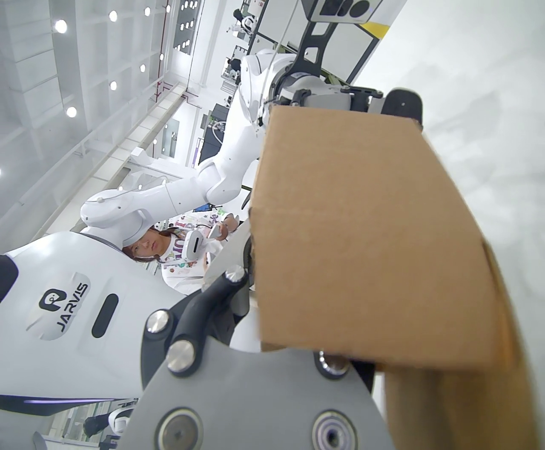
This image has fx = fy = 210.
Figure out whether the point at (207, 99) or the carton at (361, 238) is nearer the camera. Return JSON.
=> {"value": "carton at (361, 238)"}
Looking at this photo, what's the depth of the point at (283, 136), in m? Return JSON.
=> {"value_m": 0.10}
Say the depth of the point at (98, 184). [m] Return JSON.
=> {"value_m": 4.60}
